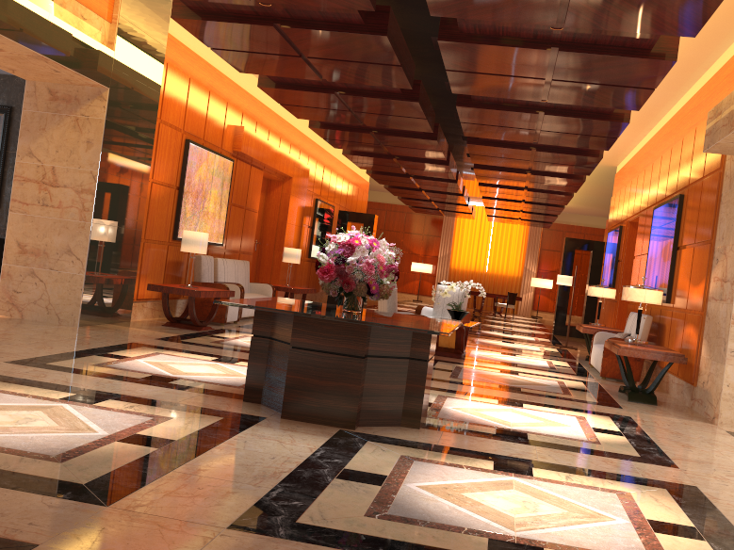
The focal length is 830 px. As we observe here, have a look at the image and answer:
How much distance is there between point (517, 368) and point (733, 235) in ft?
12.1

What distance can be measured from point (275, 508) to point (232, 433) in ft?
4.70

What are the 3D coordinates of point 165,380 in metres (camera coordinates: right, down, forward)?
(-1.59, 0.84, 6.64)

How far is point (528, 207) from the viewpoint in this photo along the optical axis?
22.8 metres

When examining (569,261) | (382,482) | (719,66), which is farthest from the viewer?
(569,261)

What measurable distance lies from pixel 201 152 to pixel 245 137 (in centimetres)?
171

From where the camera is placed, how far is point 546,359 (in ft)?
43.9

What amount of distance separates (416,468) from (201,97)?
8865mm

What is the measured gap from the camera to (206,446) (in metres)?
4.63

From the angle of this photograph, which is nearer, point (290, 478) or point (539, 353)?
point (290, 478)

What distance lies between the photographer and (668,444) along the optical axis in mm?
6673

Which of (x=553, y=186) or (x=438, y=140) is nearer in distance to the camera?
(x=438, y=140)

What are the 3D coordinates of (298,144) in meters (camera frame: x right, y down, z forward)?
(-1.48, -2.81, 18.00)

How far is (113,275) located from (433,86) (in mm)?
6178

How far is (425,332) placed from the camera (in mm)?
5404

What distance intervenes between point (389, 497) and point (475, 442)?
5.86 ft

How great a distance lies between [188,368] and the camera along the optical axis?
744 centimetres

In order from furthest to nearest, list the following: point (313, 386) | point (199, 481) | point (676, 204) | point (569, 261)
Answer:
point (569, 261), point (676, 204), point (313, 386), point (199, 481)

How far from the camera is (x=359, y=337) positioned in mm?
5621

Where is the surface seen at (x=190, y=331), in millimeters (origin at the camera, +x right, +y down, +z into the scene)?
(-2245, 714, 10688)

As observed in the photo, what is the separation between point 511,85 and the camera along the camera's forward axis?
9.12 m

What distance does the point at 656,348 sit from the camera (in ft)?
30.5
